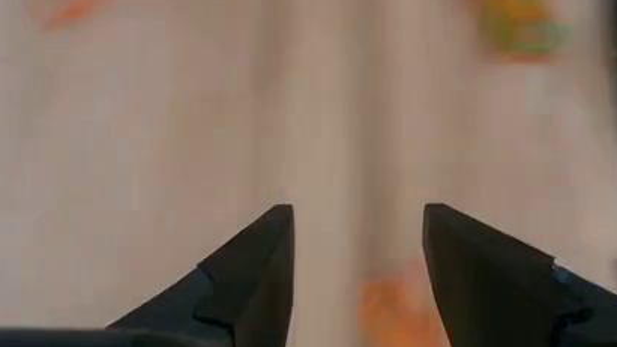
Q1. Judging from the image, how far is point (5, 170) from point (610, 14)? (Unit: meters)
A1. 0.366 meters.

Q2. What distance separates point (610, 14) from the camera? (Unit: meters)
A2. 0.320 meters.

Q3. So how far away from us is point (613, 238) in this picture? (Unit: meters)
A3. 0.281 meters.

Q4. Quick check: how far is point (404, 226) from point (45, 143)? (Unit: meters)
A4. 0.169 meters.

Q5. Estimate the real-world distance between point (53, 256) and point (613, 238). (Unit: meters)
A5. 0.293 meters.

